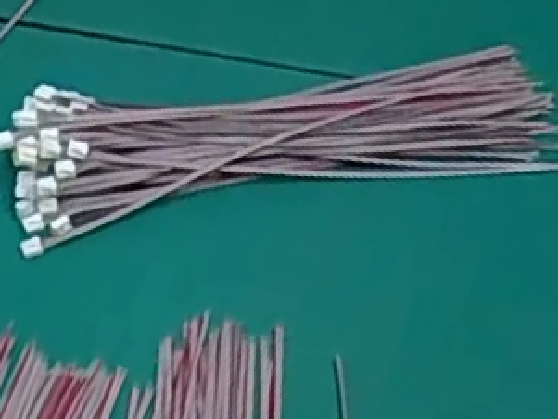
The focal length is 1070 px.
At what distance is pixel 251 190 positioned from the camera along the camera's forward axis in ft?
1.87

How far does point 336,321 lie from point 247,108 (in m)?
0.13

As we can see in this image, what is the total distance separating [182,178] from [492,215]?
17.5 cm

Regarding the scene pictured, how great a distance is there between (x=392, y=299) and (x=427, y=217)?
0.05 meters

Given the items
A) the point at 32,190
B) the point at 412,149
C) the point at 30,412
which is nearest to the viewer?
the point at 30,412

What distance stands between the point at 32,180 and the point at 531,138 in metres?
0.28

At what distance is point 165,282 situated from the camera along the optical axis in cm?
56.8

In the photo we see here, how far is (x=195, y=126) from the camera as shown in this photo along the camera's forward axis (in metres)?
0.57

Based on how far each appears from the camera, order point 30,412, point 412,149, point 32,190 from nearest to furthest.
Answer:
1. point 30,412
2. point 32,190
3. point 412,149

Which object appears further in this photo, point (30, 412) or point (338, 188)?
point (338, 188)

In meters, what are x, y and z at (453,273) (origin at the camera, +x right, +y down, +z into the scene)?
(0.098, 0.036, 0.603)

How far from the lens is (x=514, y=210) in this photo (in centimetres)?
59.8

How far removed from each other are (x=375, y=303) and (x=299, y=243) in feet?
0.18

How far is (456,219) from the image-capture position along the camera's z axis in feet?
1.95

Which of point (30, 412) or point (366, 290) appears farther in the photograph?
point (366, 290)

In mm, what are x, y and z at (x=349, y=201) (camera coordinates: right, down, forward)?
(38, -5, 582)

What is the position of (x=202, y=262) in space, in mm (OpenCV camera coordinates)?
(-40, 28, 568)

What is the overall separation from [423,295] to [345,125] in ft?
0.34

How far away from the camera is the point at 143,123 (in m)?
0.56

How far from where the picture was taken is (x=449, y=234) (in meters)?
0.60

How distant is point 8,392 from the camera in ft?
1.55

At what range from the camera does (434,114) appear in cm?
61.2
